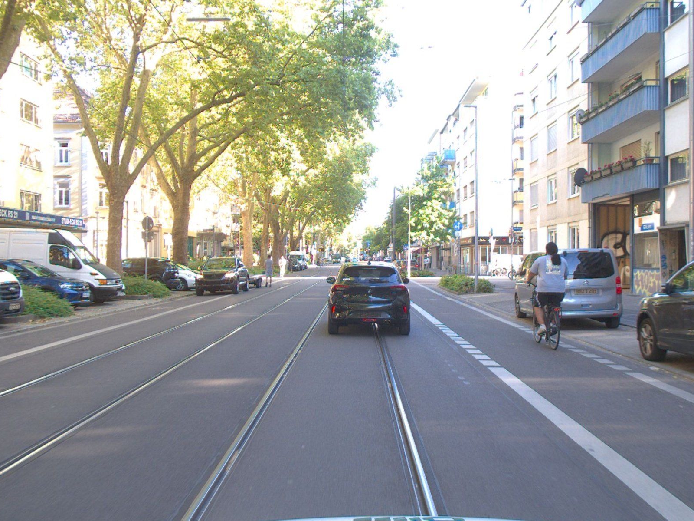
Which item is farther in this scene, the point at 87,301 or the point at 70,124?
the point at 70,124

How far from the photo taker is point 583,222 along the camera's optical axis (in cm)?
3380

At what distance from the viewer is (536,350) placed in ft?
41.0

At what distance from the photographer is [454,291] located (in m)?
35.4

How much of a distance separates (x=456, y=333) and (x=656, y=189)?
47.8 ft

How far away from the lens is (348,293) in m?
13.7

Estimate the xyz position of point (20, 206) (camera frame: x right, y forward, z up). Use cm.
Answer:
(-2043, 4460, 322)

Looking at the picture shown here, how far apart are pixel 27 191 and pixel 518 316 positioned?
118ft

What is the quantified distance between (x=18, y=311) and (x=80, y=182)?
1889 inches

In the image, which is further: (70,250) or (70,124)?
(70,124)

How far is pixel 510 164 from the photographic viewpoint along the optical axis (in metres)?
63.9

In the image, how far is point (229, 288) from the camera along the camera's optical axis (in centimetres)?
3221

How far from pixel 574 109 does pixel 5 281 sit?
28.3 metres

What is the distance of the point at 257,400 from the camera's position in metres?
7.71

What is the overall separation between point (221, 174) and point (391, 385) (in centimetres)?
5146

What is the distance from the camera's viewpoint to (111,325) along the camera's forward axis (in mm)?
17546

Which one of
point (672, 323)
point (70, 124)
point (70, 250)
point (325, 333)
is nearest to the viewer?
point (672, 323)

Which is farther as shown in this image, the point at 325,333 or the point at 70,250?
the point at 70,250

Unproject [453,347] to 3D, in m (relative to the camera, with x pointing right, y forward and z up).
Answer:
(1.89, 12.45, -1.48)

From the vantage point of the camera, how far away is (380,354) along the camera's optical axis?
1143 cm

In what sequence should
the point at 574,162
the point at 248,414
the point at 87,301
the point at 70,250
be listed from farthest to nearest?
1. the point at 574,162
2. the point at 70,250
3. the point at 87,301
4. the point at 248,414

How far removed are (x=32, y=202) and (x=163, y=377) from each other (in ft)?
139

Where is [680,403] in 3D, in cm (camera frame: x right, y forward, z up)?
(383, 791, -156)
